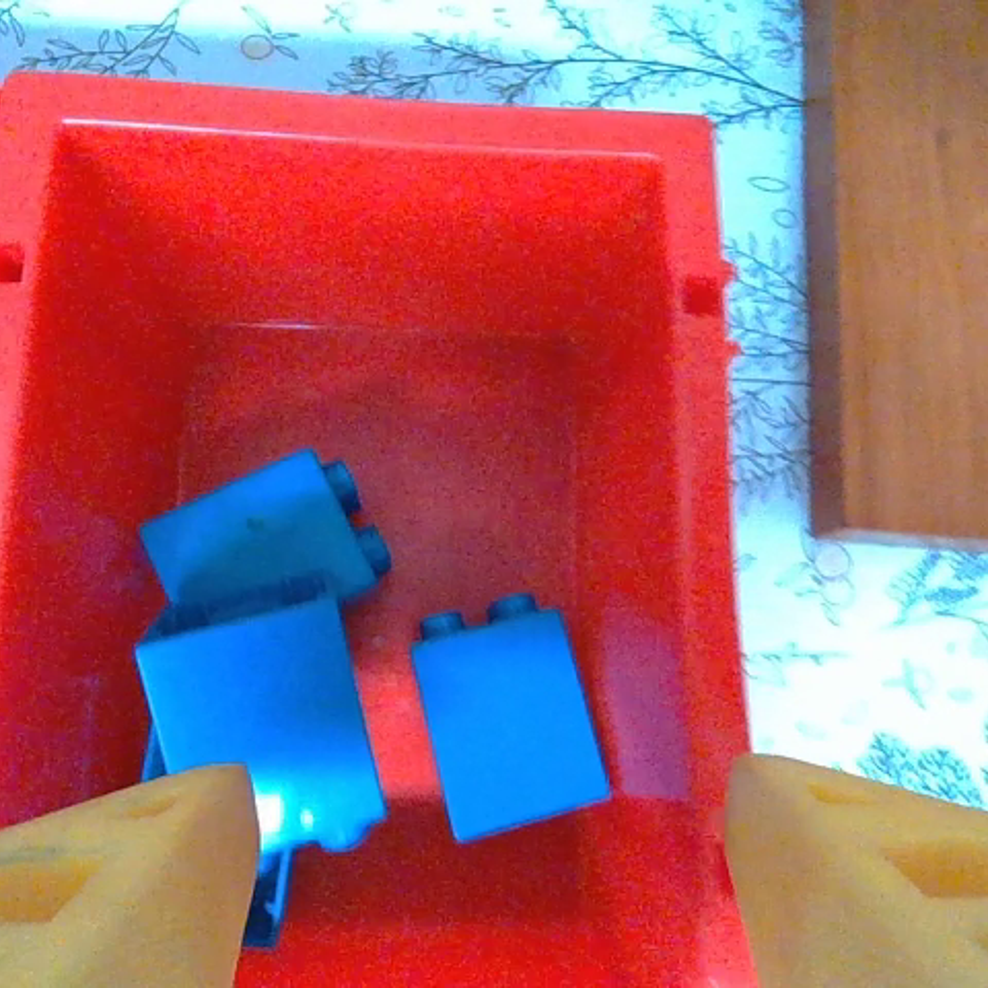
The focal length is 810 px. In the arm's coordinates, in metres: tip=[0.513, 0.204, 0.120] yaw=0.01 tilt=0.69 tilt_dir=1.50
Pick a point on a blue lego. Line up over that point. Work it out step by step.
Blue lego: pixel (515, 752)
Spot straight below the gripper: (466, 759)
Offset right in the image ≈ 0.009 m
Offset up in the image ≈ 0.001 m
Image right, in the arm's axes = (cos(yaw), sin(yaw)) = (cos(0.01), sin(0.01)) = (1.000, 0.010)
Image up, in the arm's axes = (-sin(yaw), cos(yaw)) = (-0.010, 1.000)
Move = offset right × image right + offset up × image up = 0.009 × (1.000, 0.010) + 0.001 × (-0.010, 1.000) = (0.009, 0.001) m
Goal = tip + move = (0.513, 0.204) + (0.009, 0.001) = (0.522, 0.205) m
Length of the move = √(0.009² + 0.001²) = 0.009 m
Already lined up (within 0.02 m)? 0.009 < 0.02, so yes
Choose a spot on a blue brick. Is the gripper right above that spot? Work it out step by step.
Blue brick: pixel (256, 690)
Spot straight below the gripper: (466, 759)
Offset right in the image ≈ -0.036 m
Offset up in the image ≈ 0.012 m
Image right, in the arm's axes = (cos(yaw), sin(yaw)) = (cos(0.01), sin(0.01)) = (1.000, 0.010)
Image up, in the arm's axes = (-sin(yaw), cos(yaw)) = (-0.010, 1.000)
Move = offset right × image right + offset up × image up = -0.036 × (1.000, 0.010) + 0.012 × (-0.010, 1.000) = (-0.036, 0.012) m
Goal = tip + move = (0.513, 0.204) + (-0.036, 0.012) = (0.477, 0.216) m
Length of the move = √((-0.036)² + 0.012²) = 0.038 m
Lined up (within 0.02 m)? 0.038 ≥ 0.02, so no
